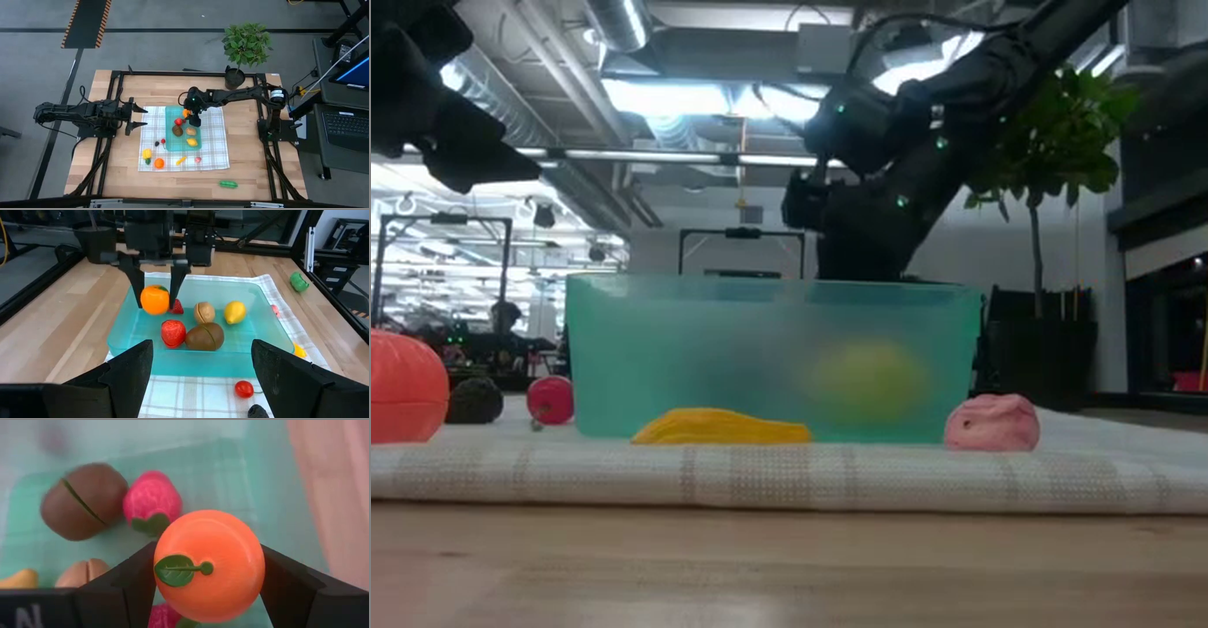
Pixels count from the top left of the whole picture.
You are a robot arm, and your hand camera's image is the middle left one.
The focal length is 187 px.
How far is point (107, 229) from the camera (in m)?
0.54
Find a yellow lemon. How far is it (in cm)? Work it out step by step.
Position in the image: (235, 311)
Edges: (224, 312), (245, 312)
Size in the image = 245 - 224 = 21 px
Real size ≈ 4.1 cm
Depth = focal length * real size / size in the image = 187 * 4.1 / 21 = 36.5 cm
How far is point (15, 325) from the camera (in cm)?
34.5
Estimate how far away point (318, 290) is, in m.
0.53
